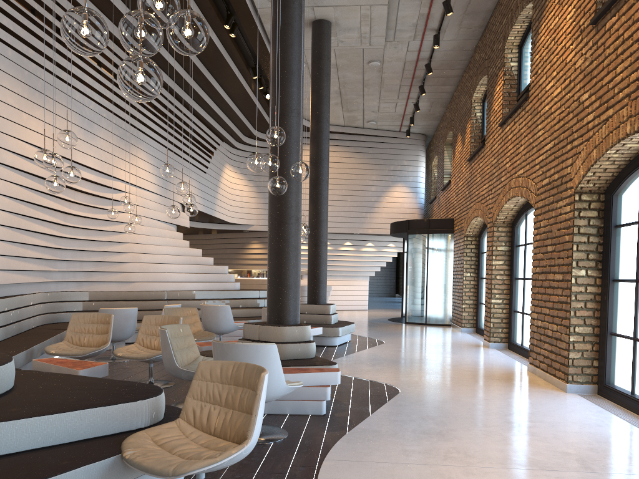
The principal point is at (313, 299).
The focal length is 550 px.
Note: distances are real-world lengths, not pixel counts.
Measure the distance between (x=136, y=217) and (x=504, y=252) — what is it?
6.30 metres

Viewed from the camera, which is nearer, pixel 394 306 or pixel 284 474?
pixel 284 474

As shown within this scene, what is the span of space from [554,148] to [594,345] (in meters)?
2.43

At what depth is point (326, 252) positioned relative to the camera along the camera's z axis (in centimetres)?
1047

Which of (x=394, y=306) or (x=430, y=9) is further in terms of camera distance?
(x=394, y=306)

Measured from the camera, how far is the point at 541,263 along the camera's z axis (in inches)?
278

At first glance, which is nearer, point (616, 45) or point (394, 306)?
point (616, 45)

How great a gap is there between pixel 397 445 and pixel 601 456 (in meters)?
1.43

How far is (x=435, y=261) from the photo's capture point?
14.2m

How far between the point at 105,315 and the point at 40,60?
3.55 m

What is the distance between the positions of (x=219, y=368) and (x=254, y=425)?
1.74 feet

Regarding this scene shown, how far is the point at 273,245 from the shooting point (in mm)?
6041

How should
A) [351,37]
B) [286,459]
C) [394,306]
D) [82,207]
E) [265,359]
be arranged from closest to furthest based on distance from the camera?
[286,459] < [265,359] < [82,207] < [351,37] < [394,306]

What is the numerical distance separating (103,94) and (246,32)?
3.30 m

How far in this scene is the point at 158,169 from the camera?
37.3ft

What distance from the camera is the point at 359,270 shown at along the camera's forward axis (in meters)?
20.7

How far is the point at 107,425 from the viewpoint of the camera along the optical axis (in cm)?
293

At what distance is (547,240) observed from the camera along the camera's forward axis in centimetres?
685

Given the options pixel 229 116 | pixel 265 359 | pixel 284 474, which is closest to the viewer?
pixel 284 474

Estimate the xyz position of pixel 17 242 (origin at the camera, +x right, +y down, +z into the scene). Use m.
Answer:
(-4.00, -0.76, 7.44)

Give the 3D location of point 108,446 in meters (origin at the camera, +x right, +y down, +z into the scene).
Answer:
(-1.04, 0.75, 2.79)

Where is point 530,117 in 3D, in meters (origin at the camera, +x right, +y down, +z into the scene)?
(3.03, -2.53, 7.67)

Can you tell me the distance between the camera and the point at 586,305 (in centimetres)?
604
